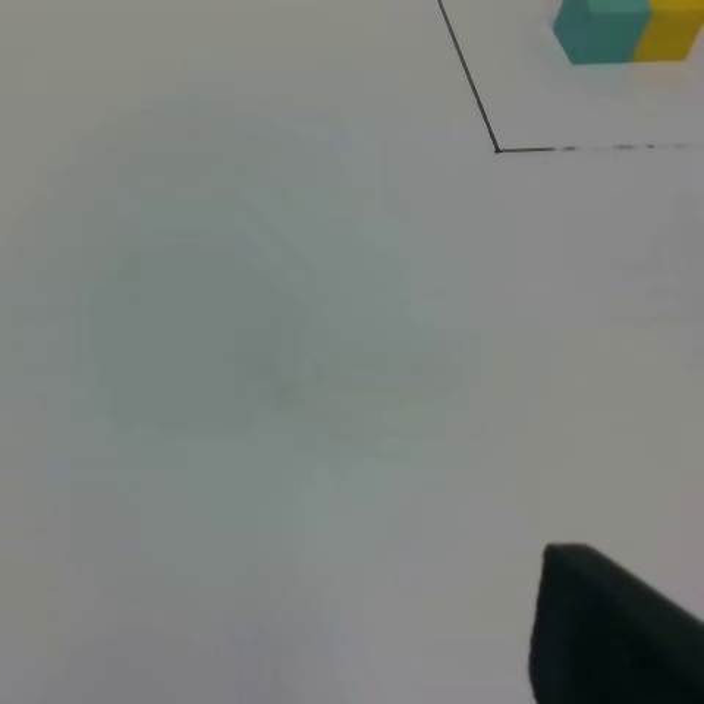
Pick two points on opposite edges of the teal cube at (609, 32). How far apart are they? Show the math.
Physical span ≈ 5.5 cm
Endpoints: (555, 32), (643, 32)
Apparent span = 643 - 555 = 88 px
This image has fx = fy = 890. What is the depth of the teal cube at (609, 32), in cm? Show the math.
Distance from the camera = focal length * physical span / apparent span = 890 * 5.5 / 88 = 55.6 cm
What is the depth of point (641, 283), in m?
0.47
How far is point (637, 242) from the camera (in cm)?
48.8
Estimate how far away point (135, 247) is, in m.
0.47
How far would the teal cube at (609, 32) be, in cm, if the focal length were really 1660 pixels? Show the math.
Distance from the camera = focal length * physical span / apparent span = 1660 * 5.5 / 88 = 103.8 cm
